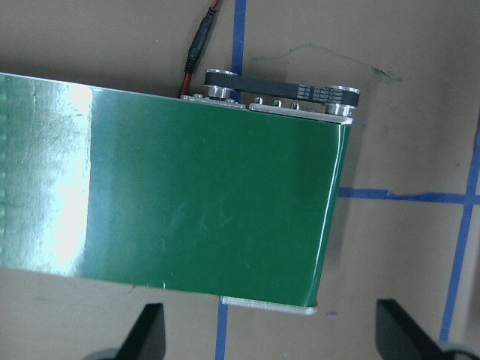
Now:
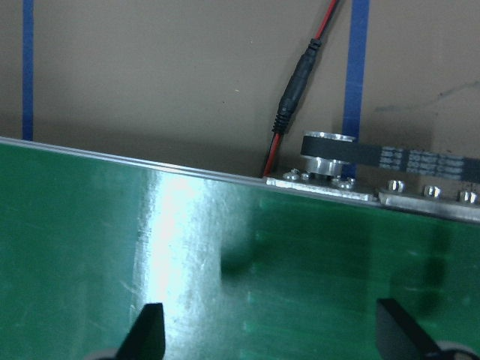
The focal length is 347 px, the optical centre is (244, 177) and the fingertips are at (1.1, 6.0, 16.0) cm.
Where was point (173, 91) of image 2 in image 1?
[106, 38]
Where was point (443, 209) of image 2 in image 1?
[282, 111]
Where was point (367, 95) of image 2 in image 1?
[246, 49]
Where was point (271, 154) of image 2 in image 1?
[184, 86]
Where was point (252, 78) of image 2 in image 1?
[168, 32]
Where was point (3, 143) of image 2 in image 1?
out of view
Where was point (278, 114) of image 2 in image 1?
[188, 59]
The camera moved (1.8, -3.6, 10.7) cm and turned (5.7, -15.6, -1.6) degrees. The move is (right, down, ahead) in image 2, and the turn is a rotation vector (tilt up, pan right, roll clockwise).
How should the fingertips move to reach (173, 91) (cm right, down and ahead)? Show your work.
Same point in image 1: (106, 38)
Lens distortion: small
Without the rotation = (106, 38) rotated by (-5.7, 15.6, 1.6) degrees = (213, 82)
Parallax in x = 213 - 173 = 40 px
Pixels from centre = 213 - 244 = -31 px
Depth = (focal length · move right - pixels from centre · move ahead) / parallax = (347 · 1.8 - (-31) · 10.7) / 40 = (624.6 - (-331.7)) / 40 = 956.3 / 40 = 23.9 cm
Right of the camera = (x - centre x) · depth / focal length = (173 - 244) · 23.9 / 347 = -4.9 cm
Down from the camera = (y - centre y) · depth / focal length = (91 - 177) · 23.9 / 347 = -5.9 cm
Offset = (right, down, depth) - fingertips = (-4.9, -5.9, 23.9) - (1.1, 6.0, 16.0) = (-6.0, -11.9, 7.9) cm
If I closed now, would that point be between the fingertips? no
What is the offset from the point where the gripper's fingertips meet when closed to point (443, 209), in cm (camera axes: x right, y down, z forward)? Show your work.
Same point in image 1: (282, 111)
Lens distortion: small
Without the rotation = (282, 111) rotated by (-5.7, 15.6, 1.6) degrees = (383, 146)
Parallax in y = 146 - 209 = -63 px
Pixels from centre = 146 - 177 = -31 px
Depth = (focal length · move down - pixels from centre · move ahead) / parallax = (347 · (-3.6) - (-31) · 10.7) / (-63) = (-1249.2 - (-331.7)) / (-63) = -917.5 / (-63) = 14.6 cm
Right of the camera = (x - centre x) · depth / focal length = (443 - 244) · 14.6 / 347 = 8.4 cm
Down from the camera = (y - centre y) · depth / focal length = (209 - 177) · 14.6 / 347 = 1.3 cm
Offset = (right, down, depth) - fingertips = (8.4, 1.3, 14.6) - (1.1, 6.0, 16.0) = (7.3, -4.7, -1.4) cm
If I closed now, would that point be between the fingertips? no
